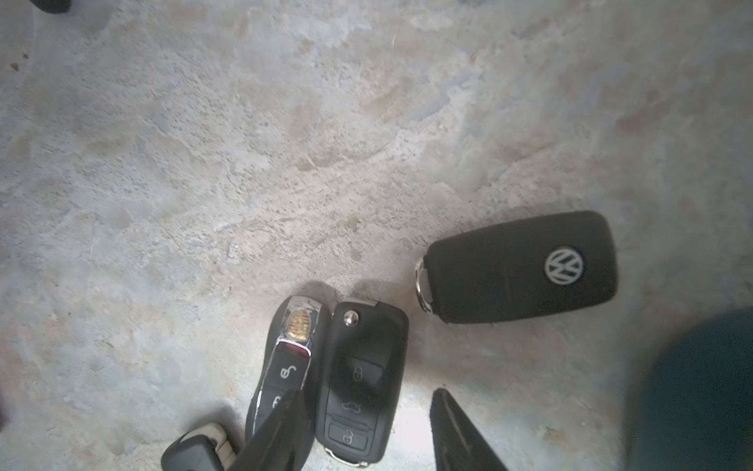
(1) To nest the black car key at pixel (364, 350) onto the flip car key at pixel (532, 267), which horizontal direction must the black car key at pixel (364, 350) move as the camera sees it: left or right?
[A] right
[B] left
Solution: A
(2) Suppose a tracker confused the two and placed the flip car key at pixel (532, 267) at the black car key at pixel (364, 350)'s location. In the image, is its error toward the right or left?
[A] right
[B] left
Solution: B
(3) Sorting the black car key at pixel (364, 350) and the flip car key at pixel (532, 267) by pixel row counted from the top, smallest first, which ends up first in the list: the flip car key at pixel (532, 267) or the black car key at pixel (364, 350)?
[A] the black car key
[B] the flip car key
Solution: B
